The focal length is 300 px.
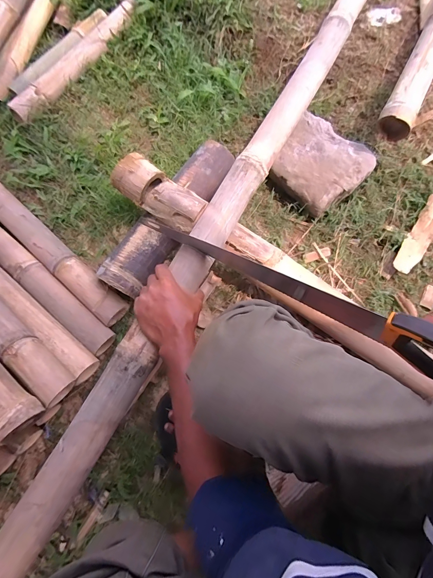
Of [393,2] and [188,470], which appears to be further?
[393,2]

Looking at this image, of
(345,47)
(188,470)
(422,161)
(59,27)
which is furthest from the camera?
(59,27)

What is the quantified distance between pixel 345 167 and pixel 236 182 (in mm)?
307

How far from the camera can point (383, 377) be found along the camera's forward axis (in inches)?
11.29

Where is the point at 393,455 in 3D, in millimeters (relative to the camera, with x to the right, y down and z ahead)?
(151, 141, 259)

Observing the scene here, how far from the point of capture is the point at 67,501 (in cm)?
45.5

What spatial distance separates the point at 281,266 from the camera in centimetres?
59.7

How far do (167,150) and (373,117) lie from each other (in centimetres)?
55.0

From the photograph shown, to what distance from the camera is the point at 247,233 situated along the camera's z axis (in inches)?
23.30

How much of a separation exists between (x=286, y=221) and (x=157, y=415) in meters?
0.553

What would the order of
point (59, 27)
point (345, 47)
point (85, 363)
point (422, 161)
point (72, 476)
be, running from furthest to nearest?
point (59, 27), point (345, 47), point (422, 161), point (85, 363), point (72, 476)

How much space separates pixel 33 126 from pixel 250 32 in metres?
0.685

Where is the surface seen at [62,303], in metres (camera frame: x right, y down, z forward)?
(-0.337, 0.031, 0.669)

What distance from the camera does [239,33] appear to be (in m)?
0.848

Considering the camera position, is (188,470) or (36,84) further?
(36,84)

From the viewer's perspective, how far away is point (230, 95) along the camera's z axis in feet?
2.752

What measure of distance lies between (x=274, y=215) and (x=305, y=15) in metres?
0.616

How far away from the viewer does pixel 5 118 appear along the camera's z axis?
33.28 inches

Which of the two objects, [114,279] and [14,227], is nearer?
[114,279]

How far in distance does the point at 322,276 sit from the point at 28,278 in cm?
67.9

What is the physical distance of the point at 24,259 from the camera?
27.36 inches

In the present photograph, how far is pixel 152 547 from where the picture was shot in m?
0.294

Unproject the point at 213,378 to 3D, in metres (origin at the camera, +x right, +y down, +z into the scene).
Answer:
(-0.002, 0.069, 0.239)
